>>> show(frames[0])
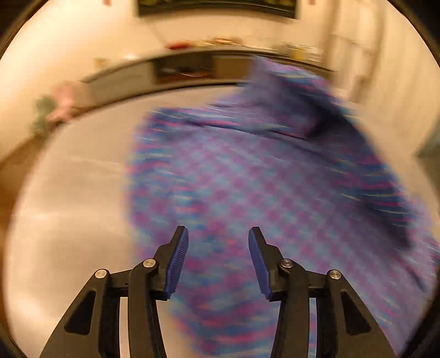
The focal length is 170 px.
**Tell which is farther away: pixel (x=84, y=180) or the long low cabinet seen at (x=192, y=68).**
That would be the long low cabinet seen at (x=192, y=68).

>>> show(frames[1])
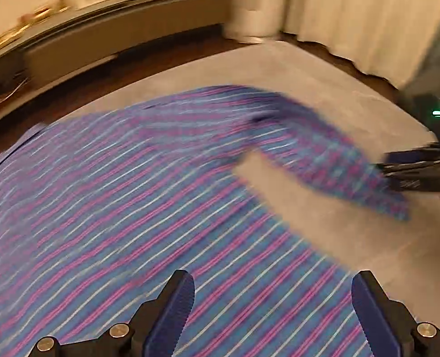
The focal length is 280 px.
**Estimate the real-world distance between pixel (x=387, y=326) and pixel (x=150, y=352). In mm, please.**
Approximately 69mm.

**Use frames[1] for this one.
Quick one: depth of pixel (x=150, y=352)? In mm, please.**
It's 64mm away.

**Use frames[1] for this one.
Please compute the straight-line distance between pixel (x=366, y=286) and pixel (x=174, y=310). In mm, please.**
Best guess: 68mm.

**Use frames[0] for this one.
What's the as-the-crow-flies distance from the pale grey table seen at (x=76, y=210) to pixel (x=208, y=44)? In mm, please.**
~1518mm

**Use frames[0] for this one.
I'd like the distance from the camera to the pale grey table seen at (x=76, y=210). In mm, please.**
Approximately 153mm.

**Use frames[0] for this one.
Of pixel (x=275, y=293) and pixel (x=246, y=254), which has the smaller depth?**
Closer: pixel (x=275, y=293)

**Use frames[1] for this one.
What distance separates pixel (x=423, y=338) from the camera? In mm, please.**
Somewhere near 49mm.

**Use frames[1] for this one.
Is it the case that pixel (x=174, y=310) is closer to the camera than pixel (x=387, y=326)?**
no

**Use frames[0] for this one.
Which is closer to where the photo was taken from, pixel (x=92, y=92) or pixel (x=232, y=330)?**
Pretty sure it's pixel (x=232, y=330).

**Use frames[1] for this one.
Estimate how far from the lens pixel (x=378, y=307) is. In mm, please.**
About 68mm from the camera.

